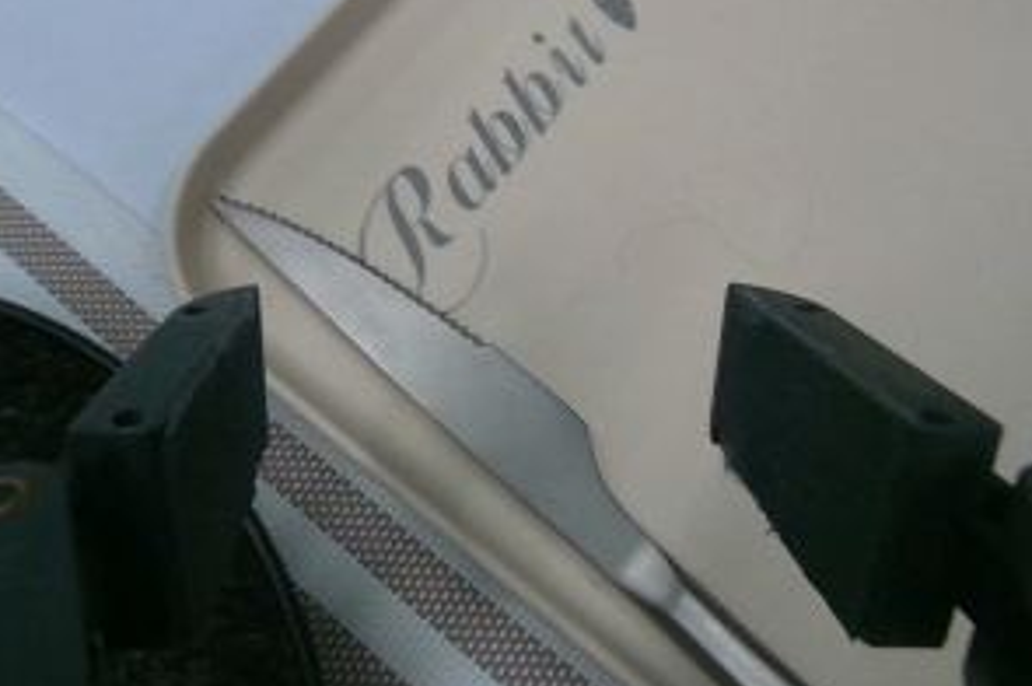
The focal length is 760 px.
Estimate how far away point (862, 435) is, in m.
0.073
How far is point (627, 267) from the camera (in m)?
0.172
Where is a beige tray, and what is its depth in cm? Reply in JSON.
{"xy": [865, 127], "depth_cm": 17.9}
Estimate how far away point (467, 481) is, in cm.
16.0
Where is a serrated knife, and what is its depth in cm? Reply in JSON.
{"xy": [505, 414], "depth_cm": 16.4}
